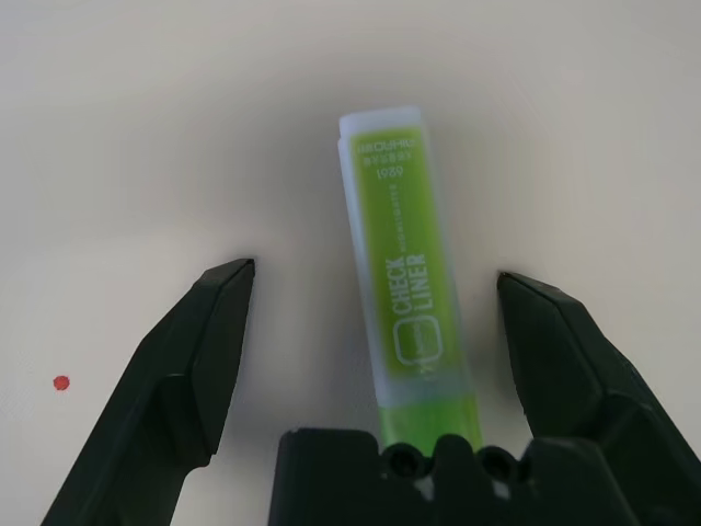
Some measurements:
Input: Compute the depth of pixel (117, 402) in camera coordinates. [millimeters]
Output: 69mm
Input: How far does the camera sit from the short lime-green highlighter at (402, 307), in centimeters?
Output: 10.3cm
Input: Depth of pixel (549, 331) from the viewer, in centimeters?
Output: 9.2cm
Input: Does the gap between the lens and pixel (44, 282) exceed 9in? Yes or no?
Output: No
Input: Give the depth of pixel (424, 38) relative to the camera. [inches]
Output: 4.7in
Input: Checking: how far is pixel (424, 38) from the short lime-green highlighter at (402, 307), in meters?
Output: 0.076m
